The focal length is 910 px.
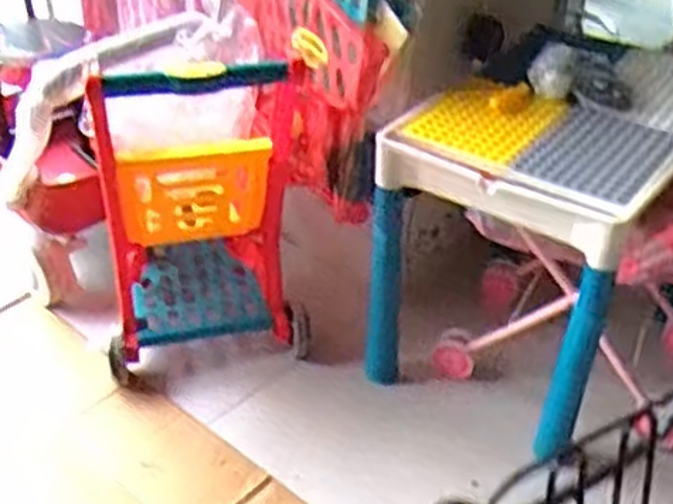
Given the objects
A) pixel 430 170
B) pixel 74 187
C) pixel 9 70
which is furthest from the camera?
pixel 74 187

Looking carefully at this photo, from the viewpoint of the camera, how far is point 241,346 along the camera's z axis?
54.36 inches

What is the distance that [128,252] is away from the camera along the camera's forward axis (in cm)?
131.0

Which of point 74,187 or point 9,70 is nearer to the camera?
point 9,70

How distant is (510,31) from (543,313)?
0.411m

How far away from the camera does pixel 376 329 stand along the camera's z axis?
4.206 feet

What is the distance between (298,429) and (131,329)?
0.954ft

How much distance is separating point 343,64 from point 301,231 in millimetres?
357

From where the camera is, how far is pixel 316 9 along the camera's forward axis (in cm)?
123.6

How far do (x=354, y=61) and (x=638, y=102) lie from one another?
37.1 centimetres

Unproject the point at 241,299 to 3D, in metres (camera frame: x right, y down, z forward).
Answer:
(-0.150, 0.075, 1.444)

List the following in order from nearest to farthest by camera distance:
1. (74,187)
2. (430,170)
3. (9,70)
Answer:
(430,170), (9,70), (74,187)

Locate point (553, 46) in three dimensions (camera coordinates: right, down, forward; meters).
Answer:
(0.288, -0.274, 1.225)

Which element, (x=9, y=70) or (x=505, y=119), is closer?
(x=505, y=119)

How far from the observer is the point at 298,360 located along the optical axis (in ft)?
4.475

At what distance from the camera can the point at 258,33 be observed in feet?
4.319

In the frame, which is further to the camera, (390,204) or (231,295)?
(231,295)

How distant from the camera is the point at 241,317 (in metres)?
1.418

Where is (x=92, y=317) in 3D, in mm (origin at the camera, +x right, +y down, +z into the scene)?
(-411, 111, 1531)

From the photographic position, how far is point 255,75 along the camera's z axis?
3.577 ft

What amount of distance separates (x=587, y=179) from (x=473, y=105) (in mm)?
173

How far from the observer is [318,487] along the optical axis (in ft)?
3.929

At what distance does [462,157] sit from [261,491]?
494mm
